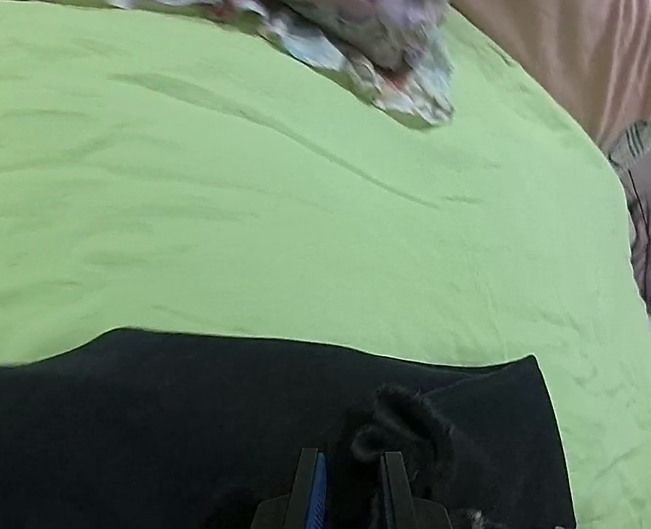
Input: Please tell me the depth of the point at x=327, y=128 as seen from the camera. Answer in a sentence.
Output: The camera sees the point at x=327, y=128 at a depth of 279 mm.
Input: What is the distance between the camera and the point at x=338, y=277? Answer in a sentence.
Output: Relative to the camera, the point at x=338, y=277 sits at a depth of 233 mm.
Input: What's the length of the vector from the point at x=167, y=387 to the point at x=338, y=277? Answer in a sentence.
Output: Measured in 3D, the distance from the point at x=167, y=387 to the point at x=338, y=277 is 124 mm.
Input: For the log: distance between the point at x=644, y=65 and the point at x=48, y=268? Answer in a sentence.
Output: A string stretched from the point at x=644, y=65 to the point at x=48, y=268 would measure 822 mm.
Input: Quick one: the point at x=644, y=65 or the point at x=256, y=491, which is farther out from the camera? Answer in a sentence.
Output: In terms of distance to the camera, between the point at x=256, y=491 and the point at x=644, y=65 the larger belongs to the point at x=644, y=65.
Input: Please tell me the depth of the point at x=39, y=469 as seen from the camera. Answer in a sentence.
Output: The camera sees the point at x=39, y=469 at a depth of 89 mm.
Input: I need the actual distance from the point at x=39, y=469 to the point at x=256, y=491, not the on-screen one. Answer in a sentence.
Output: The point at x=39, y=469 and the point at x=256, y=491 sit about 66 mm from each other.
